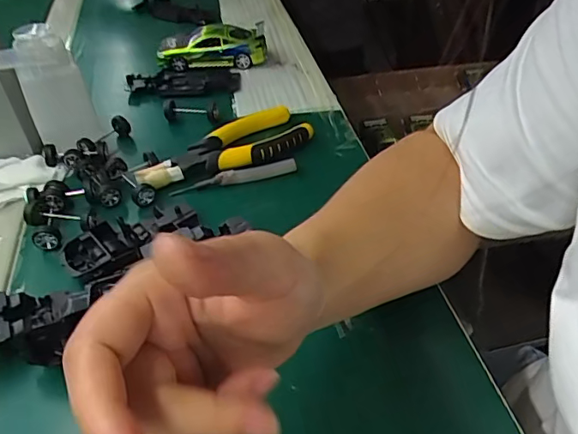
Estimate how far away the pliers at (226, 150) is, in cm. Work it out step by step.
Opposite edges: (134, 180), (309, 122)
True size across the line of sight ≈ 16.8 cm
Size in pixels = √((309 − 134)² + (180 − 122)²) = 184 px
Focal length ≈ 520 px
Depth = focal length × true size ÷ size in pixels = 520 × 16.8 ÷ 184 = 47.5 cm
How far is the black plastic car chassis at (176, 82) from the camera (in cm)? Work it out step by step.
Opposite edges: (126, 83), (240, 82)
True size across the line of sight ≈ 12.9 cm
Size in pixels = √((240 − 126)² + (83 − 82)²) = 114 px
Depth = focal length × true size ÷ size in pixels = 520 × 12.9 ÷ 114 = 58.8 cm
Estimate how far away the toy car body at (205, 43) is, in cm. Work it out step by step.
Opposite edges: (156, 51), (267, 46)
True size across the line of sight ≈ 13.1 cm
Size in pixels = √((267 − 156)² + (51 − 46)²) = 111 px
Depth = focal length × true size ÷ size in pixels = 520 × 13.1 ÷ 111 = 61.4 cm
